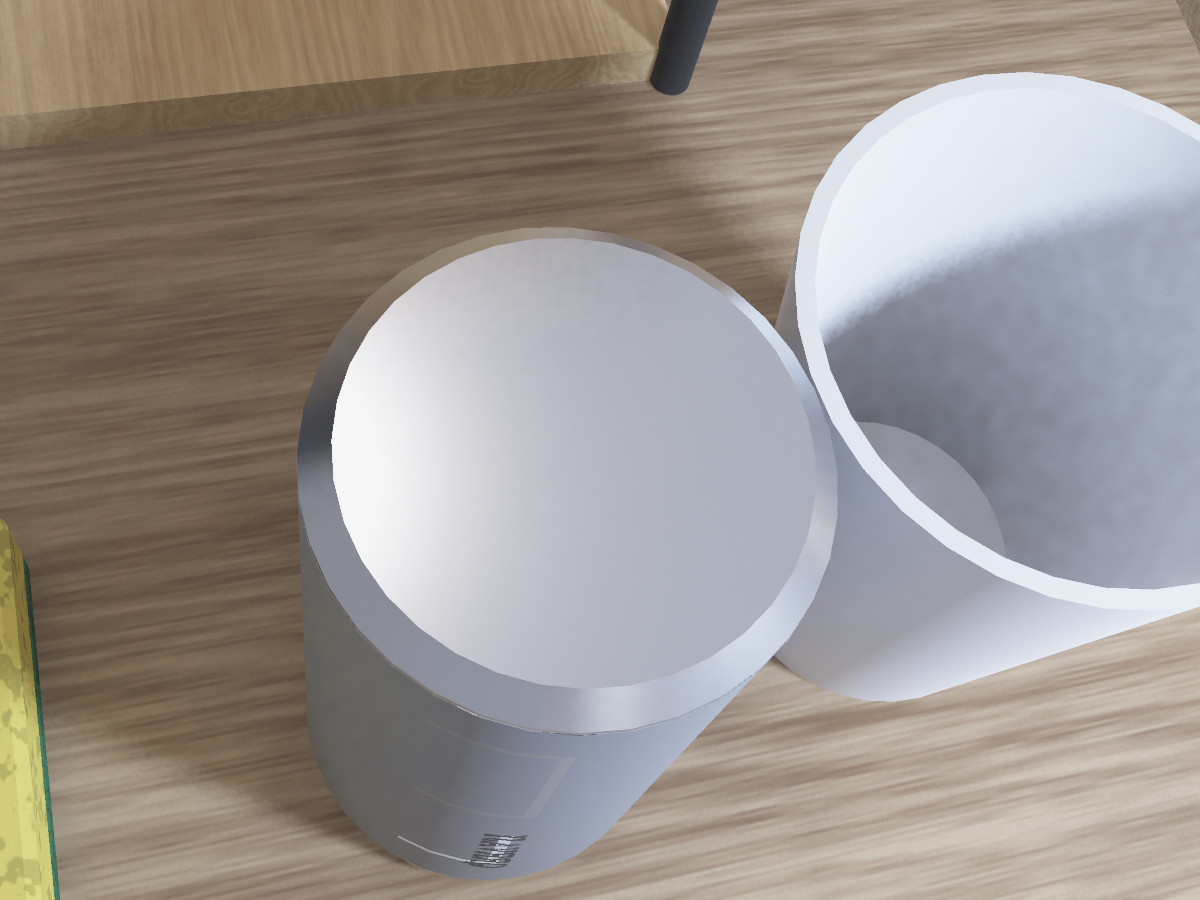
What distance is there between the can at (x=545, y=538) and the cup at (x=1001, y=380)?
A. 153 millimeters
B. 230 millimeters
A
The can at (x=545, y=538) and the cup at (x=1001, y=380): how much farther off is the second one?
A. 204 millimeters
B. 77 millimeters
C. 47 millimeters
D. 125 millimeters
D
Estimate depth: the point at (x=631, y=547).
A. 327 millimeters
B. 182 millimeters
B
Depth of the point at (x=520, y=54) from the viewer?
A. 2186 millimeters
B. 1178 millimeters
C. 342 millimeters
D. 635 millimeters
C
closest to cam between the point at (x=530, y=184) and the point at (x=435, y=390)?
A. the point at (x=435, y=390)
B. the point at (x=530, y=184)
A
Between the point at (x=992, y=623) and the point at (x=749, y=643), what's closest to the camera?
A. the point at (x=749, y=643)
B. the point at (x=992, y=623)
A
